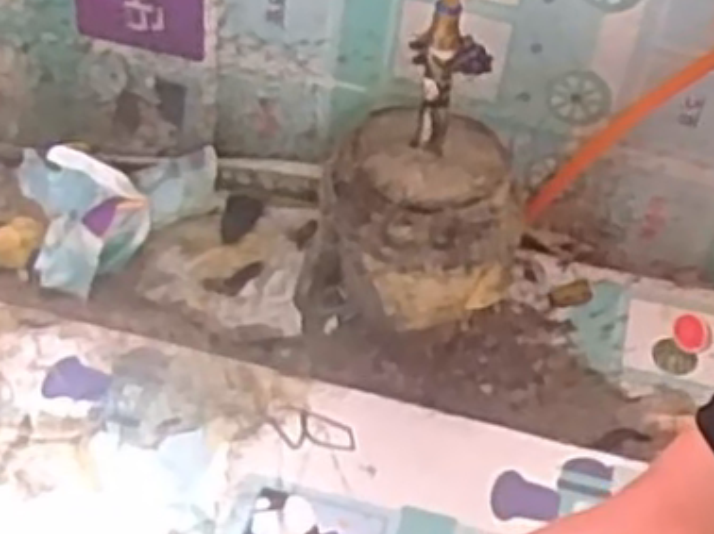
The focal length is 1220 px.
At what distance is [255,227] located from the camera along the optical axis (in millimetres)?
811

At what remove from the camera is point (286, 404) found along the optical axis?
27.60 inches

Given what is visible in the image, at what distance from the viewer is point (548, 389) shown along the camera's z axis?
0.719 meters

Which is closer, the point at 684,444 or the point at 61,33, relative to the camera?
the point at 684,444

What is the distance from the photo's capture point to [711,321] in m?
0.761

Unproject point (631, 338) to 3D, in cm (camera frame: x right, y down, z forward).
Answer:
(17.1, 4.4, 74.9)

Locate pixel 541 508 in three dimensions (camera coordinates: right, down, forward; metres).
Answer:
(0.100, 0.130, 0.656)

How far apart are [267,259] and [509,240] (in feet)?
0.558

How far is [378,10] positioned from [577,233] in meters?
0.201

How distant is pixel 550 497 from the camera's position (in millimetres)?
662

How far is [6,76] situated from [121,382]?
0.859ft

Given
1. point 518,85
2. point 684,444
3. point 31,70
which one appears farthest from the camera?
point 31,70

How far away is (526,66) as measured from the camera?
73.1 centimetres

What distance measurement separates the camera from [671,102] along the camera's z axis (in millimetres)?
712

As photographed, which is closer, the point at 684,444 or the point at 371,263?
the point at 684,444

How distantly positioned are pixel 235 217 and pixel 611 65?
266 millimetres

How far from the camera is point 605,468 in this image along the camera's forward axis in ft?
2.215

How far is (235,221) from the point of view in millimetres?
810

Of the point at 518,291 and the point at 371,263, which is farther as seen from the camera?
the point at 518,291

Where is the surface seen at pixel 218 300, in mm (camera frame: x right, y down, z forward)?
(-84, 20, 748)

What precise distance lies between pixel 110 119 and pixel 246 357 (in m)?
0.219

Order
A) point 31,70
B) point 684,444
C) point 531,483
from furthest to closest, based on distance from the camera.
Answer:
point 31,70 → point 531,483 → point 684,444
